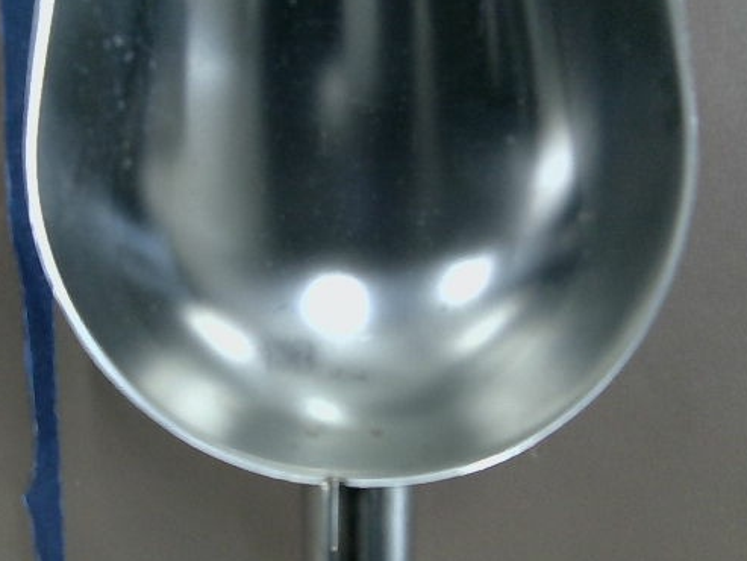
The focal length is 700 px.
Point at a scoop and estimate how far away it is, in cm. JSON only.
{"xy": [361, 206], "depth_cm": 13.3}
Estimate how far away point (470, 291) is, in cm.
12.9
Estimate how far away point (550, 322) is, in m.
0.124
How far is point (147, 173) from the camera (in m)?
0.127
